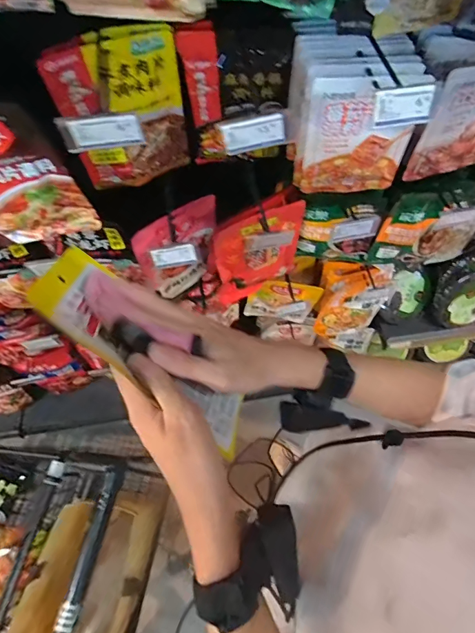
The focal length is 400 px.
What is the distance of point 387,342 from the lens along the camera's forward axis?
122.1cm

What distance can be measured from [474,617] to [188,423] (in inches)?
8.22

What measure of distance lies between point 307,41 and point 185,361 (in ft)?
1.424

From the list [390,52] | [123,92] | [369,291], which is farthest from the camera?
[369,291]

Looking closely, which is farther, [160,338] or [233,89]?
[233,89]

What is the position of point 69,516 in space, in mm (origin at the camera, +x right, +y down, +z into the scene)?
(-308, 360, 826)

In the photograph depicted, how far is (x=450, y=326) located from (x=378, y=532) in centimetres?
96.7

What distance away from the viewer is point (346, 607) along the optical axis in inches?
13.16

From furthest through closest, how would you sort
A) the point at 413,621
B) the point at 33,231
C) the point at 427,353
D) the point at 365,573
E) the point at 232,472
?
the point at 427,353 → the point at 232,472 → the point at 33,231 → the point at 365,573 → the point at 413,621

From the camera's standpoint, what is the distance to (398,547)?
1.029 feet

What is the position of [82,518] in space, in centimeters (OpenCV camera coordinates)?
(-28.9, 36.9, 83.9)

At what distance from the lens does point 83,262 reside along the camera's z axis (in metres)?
0.411

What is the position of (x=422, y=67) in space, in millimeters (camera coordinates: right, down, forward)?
(233, -314, 456)

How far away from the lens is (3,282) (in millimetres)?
798

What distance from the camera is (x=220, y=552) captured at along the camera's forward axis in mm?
329

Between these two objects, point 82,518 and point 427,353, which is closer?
point 82,518

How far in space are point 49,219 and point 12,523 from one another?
58.9cm

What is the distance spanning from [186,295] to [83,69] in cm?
58.5

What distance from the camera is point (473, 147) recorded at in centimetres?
58.8

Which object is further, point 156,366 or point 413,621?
point 156,366

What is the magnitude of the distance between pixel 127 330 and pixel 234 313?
0.797 meters

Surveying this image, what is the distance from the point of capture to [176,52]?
499mm

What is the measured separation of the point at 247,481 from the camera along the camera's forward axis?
1.128 m
